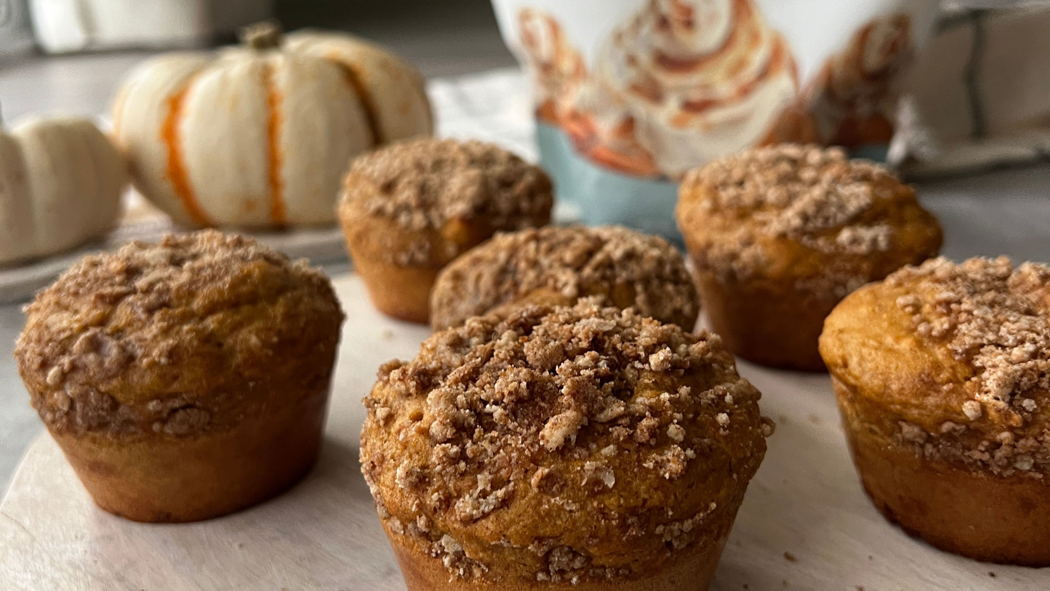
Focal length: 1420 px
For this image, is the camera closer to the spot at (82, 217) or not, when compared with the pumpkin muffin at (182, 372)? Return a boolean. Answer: false
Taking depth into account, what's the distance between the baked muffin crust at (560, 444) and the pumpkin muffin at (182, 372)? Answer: 8.7 cm
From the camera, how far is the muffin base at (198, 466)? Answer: 30.8 cm
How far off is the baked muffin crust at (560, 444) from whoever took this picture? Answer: 26.0 cm
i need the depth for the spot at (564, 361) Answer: 27.6 cm
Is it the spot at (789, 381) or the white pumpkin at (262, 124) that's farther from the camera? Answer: the white pumpkin at (262, 124)
